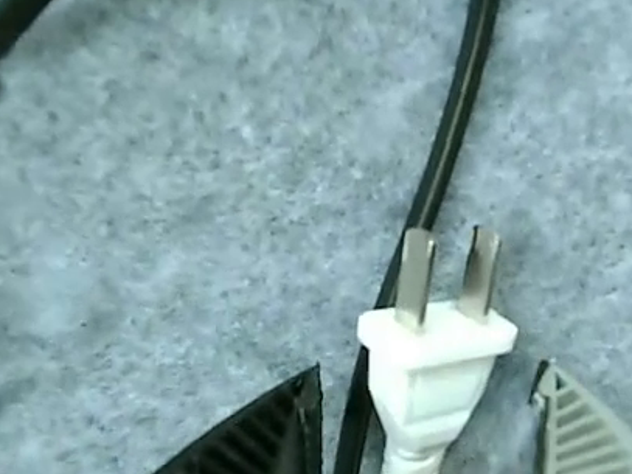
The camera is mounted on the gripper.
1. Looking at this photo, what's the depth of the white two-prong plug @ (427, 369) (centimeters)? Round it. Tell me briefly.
Relative to the camera, the white two-prong plug @ (427, 369) sits at a depth of 10 centimeters.
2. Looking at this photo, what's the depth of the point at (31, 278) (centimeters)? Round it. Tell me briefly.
Relative to the camera, the point at (31, 278) sits at a depth of 12 centimeters.
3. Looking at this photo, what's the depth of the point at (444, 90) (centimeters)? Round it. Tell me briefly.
Relative to the camera, the point at (444, 90) sits at a depth of 11 centimeters.
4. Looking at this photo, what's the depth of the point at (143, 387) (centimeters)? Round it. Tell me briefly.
Relative to the camera, the point at (143, 387) sits at a depth of 13 centimeters.
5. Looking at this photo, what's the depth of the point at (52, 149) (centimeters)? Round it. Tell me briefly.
Relative to the camera, the point at (52, 149) sits at a depth of 12 centimeters.
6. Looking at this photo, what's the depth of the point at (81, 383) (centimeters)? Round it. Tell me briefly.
Relative to the camera, the point at (81, 383) sits at a depth of 13 centimeters.
